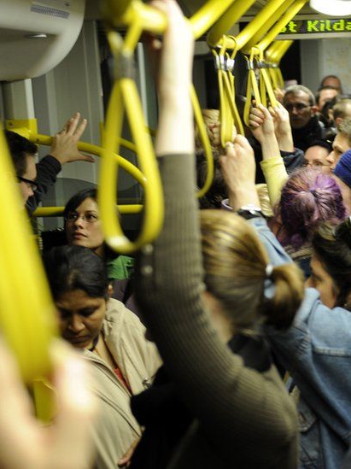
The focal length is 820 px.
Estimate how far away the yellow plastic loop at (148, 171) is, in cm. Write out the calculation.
Endpoints: (124, 78), (133, 252)
Actual size ≈ 20.5 cm
Apparent size = √((133 − 124)² + (252 − 78)²) = 174 px
Distance from the camera = focal length × actual size / apparent size = 820 × 20.5 / 174 = 96.6 cm
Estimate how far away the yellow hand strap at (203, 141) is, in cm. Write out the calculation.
Endpoints: (192, 85), (200, 198)
Actual size ≈ 20.2 cm
Apparent size = √((200 − 192)² + (198 − 85)²) = 113 px
Distance from the camera = focal length × actual size / apparent size = 820 × 20.2 / 113 = 146.6 cm
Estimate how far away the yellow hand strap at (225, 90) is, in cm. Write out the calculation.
Endpoints: (222, 36), (232, 139)
Actual size ≈ 22.9 cm
Apparent size = √((232 − 222)² + (139 − 36)²) = 103 px
Distance from the camera = focal length × actual size / apparent size = 820 × 22.9 / 103 = 182.3 cm
